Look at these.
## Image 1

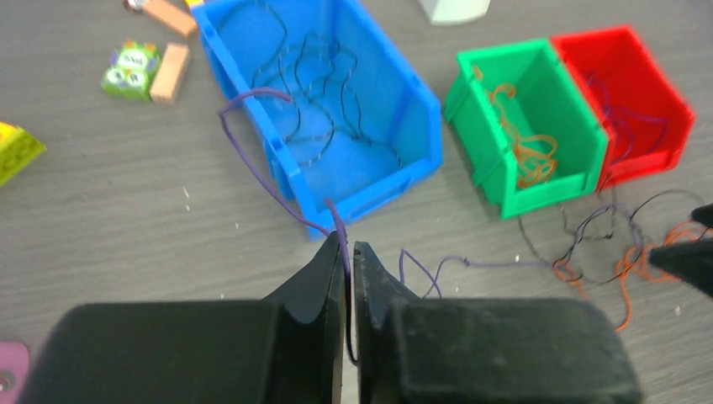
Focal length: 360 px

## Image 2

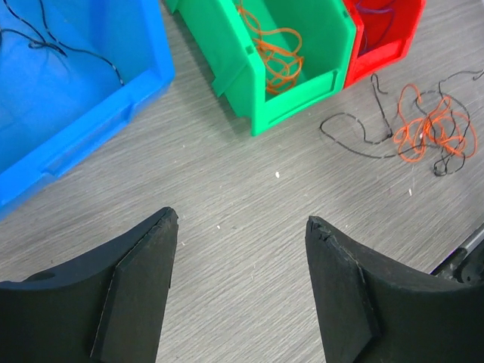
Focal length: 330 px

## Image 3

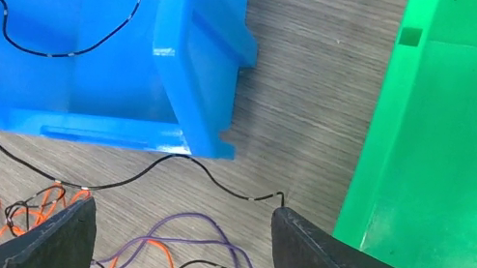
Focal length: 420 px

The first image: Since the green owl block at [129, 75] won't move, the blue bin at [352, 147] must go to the left in the image to meet it.
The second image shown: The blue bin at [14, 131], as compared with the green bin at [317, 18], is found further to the left in the image.
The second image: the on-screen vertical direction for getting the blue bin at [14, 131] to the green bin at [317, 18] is up
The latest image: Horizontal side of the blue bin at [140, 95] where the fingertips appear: right
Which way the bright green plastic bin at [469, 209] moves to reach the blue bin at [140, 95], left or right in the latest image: left.
